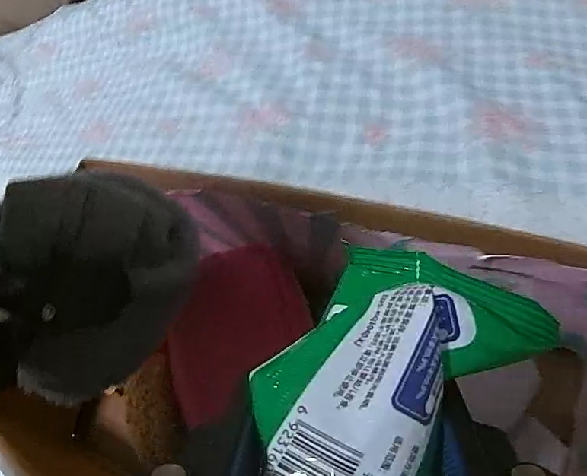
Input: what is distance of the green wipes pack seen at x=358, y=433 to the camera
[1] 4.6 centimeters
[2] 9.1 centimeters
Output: 2
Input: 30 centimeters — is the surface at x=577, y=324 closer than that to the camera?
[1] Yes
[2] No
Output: 1
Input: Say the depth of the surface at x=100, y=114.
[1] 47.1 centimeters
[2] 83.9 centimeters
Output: 1
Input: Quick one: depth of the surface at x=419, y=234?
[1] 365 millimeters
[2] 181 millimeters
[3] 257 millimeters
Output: 2
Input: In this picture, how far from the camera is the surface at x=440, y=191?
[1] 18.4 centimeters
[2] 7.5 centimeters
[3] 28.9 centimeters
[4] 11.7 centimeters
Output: 3
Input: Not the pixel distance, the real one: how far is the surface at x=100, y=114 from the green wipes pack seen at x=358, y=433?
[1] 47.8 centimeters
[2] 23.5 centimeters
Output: 1
